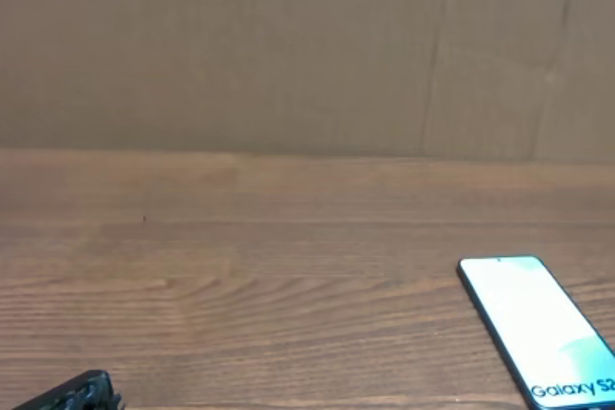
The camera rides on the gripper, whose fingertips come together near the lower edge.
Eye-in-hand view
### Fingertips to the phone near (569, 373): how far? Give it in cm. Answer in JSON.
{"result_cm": 26.8}

